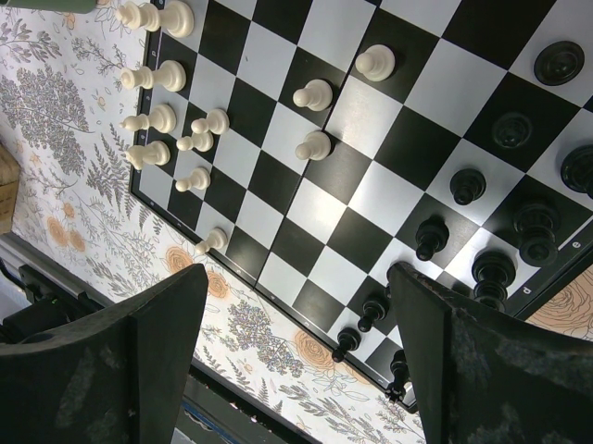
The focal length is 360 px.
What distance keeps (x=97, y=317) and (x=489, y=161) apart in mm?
165

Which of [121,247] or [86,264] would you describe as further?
[86,264]

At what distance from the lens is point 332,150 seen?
7.95 inches

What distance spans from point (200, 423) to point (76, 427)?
0.420 meters

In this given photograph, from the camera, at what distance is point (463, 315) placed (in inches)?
3.47

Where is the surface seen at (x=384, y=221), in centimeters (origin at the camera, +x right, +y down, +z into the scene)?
(4.7, -0.2, 20.2)

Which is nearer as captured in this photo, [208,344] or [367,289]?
[367,289]

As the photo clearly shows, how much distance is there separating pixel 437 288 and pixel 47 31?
14.96 inches

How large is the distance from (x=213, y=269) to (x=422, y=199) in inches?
7.84

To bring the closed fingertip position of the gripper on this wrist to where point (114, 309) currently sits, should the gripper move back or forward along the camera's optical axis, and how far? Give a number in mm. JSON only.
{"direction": "back", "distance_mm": 57}

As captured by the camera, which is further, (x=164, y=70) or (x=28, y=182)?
(x=28, y=182)

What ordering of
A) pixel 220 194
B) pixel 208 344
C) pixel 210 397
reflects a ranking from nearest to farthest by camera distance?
pixel 220 194 < pixel 208 344 < pixel 210 397

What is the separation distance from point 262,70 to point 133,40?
13.0 cm

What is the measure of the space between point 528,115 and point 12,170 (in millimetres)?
516

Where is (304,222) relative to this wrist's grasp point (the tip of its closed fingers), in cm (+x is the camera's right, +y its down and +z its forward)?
(0.4, -2.2, 8.1)

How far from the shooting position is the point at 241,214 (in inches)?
10.04

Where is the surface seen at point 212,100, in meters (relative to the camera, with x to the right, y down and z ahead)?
(-0.056, -0.080, 0.231)

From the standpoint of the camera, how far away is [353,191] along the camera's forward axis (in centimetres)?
20.5

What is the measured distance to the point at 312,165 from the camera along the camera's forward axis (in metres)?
0.211

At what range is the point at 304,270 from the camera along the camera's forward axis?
0.246 metres

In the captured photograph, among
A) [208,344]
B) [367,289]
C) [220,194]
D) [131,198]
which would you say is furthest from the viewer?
[208,344]

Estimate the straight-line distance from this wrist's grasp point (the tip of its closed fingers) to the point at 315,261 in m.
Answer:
0.089

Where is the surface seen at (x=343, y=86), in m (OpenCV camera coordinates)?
(0.022, -0.072, 0.186)

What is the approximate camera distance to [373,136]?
0.615 ft

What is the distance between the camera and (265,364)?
13.13 inches

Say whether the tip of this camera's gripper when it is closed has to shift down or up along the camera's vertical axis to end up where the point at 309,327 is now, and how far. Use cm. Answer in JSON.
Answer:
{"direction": "down", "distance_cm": 5.5}

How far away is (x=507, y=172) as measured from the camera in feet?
0.535
